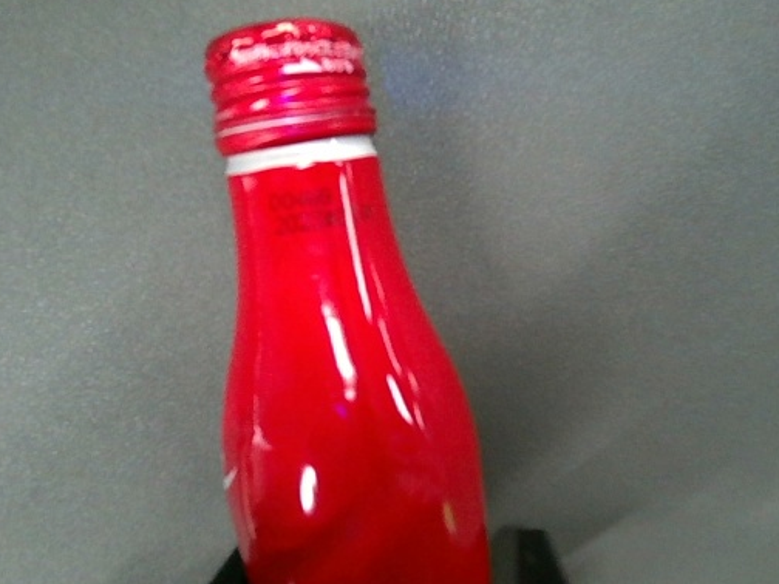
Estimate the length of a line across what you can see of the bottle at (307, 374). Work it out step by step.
Actual size ≈ 4.3 cm
Opposite edges: (227, 382), (452, 362)
Size in the image = sqrt((452 - 227)^2 + (382 - 362)^2) = 226 px
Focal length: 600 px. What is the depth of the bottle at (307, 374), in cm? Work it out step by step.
Distance from the camera = focal length * actual size / size in the image = 600 * 4.3 / 226 = 11.4 cm
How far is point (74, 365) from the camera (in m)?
0.141
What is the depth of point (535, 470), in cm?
15.4
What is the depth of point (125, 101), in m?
0.126
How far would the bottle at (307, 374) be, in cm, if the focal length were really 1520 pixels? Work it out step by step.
Distance from the camera = focal length * actual size / size in the image = 1520 * 4.3 / 226 = 28.9 cm
